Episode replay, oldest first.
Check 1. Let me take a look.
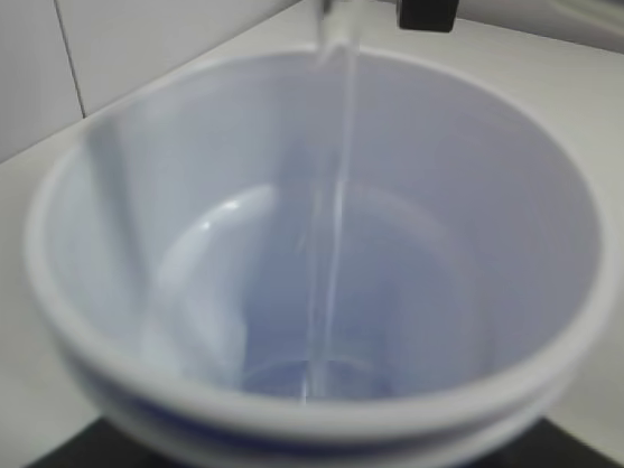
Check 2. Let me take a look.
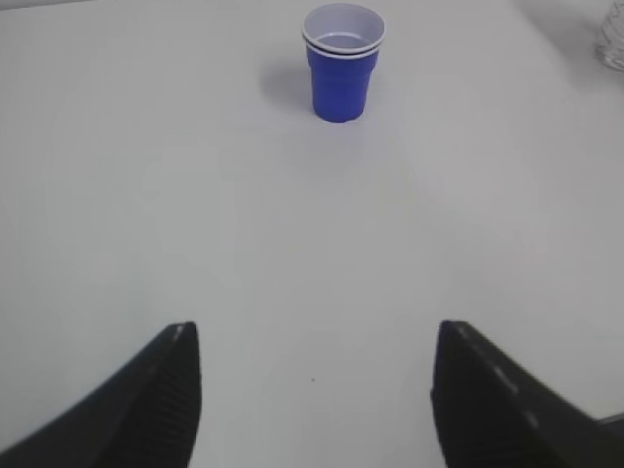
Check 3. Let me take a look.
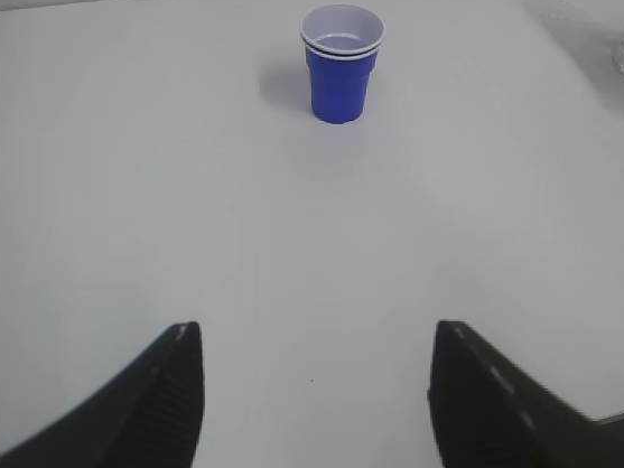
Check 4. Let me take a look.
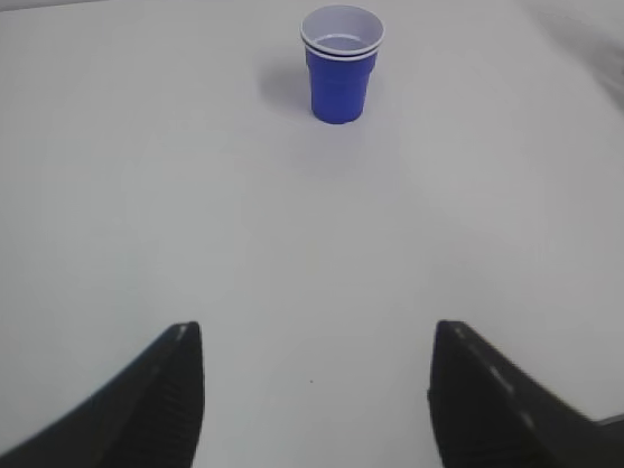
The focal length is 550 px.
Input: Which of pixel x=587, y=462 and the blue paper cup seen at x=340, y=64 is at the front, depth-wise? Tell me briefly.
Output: Pixel x=587, y=462 is nearer the lens.
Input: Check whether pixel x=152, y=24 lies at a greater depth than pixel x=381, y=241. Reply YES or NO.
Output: YES
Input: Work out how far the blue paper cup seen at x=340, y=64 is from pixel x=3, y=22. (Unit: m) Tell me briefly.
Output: Around 0.407m.
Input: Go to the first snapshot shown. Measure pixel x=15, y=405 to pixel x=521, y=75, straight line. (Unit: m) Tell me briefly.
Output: Straight line: 0.481m.
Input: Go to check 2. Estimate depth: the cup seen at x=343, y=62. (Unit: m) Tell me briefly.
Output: 0.454m, roughly.
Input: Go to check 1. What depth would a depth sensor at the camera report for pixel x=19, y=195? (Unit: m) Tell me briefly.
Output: It's 0.340m away.
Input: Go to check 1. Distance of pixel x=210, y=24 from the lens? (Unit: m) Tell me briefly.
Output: The camera is 0.510m from pixel x=210, y=24.
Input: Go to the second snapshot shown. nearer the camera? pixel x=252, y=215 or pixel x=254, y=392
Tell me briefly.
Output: The closer one is pixel x=254, y=392.
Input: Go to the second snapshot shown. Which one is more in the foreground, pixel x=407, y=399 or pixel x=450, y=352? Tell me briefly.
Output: Looks like pixel x=450, y=352.
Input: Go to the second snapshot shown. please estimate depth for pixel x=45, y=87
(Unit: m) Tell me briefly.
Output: I'd estimate 0.543m.
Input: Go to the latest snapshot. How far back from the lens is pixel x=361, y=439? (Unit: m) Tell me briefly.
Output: About 0.348m.
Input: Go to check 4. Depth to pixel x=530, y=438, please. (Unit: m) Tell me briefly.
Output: I'd estimate 0.079m.
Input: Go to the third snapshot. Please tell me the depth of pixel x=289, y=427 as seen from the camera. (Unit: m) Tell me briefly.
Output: Maybe 0.351m.
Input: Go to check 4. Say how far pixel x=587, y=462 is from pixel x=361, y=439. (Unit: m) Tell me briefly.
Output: It's about 0.293m.
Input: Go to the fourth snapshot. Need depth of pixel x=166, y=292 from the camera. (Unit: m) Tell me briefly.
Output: It's about 0.407m away.
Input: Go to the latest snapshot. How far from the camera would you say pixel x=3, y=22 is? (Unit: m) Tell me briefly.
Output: Pixel x=3, y=22 sits about 0.608m away.
